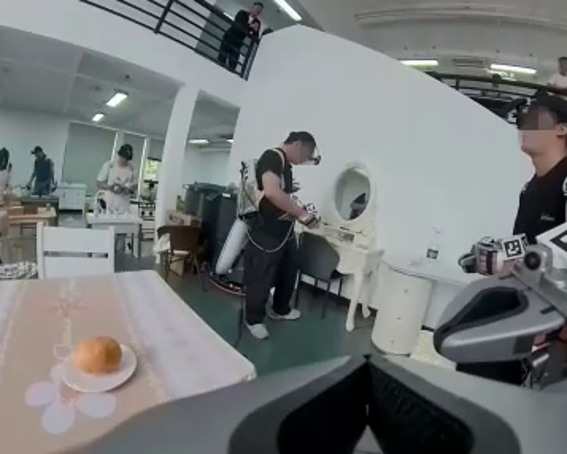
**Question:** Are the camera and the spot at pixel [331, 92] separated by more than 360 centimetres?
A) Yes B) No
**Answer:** B) No

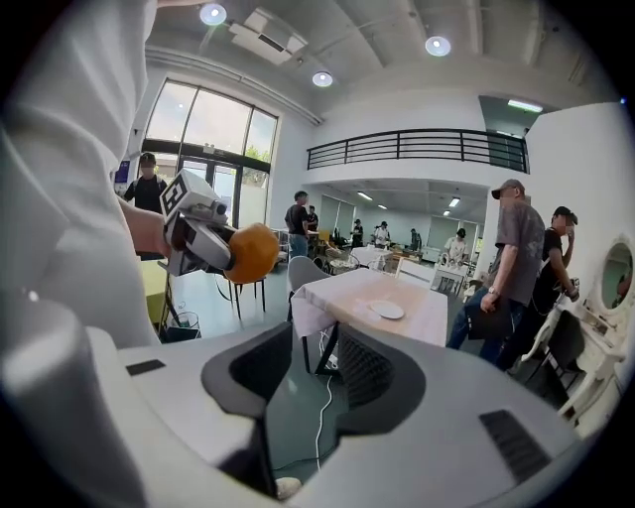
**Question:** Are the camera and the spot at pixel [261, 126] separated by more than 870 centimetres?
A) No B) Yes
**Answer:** A) No

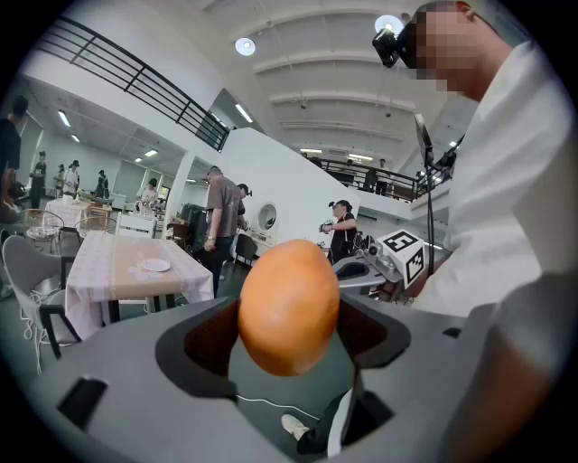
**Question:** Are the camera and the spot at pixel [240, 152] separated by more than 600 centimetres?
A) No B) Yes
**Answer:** A) No

